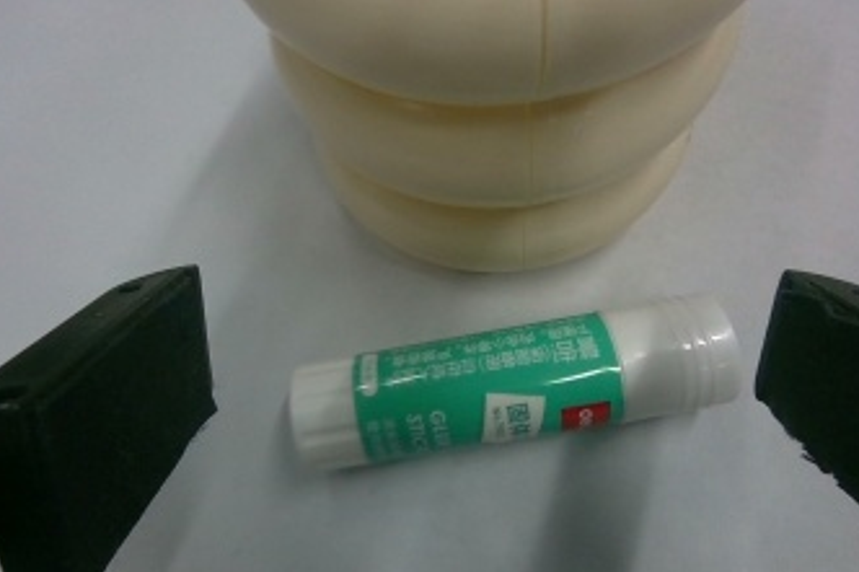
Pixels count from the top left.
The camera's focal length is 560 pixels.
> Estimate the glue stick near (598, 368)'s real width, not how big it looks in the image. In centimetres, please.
2.4 centimetres.
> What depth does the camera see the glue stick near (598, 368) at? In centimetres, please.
12.0 centimetres.
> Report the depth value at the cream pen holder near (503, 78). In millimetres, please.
85 millimetres.
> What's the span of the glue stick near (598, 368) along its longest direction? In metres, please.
0.098 metres.
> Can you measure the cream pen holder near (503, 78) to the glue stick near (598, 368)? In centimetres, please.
6.6 centimetres.
